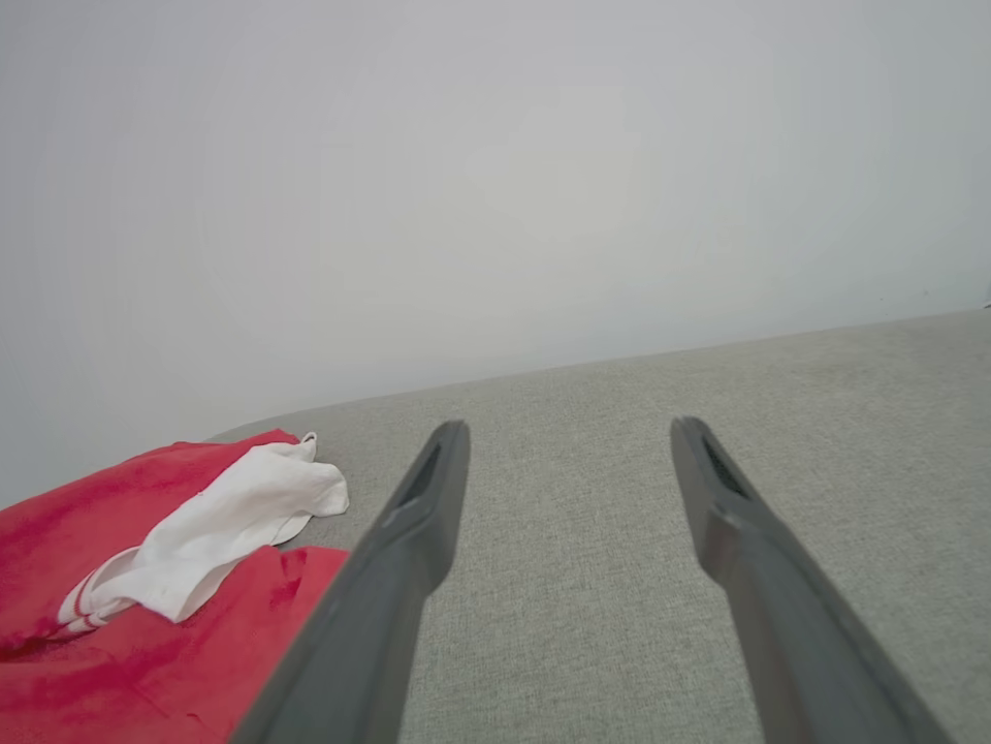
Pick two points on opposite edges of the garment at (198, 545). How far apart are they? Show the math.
Physical size: about 4.5 cm
Opposite edges: (175, 511), (222, 580)
Apparent size = sqrt((222 - 175)^2 + (580 - 511)^2) = 83 px
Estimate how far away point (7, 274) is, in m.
0.484
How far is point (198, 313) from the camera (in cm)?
53.7
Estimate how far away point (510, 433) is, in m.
0.380
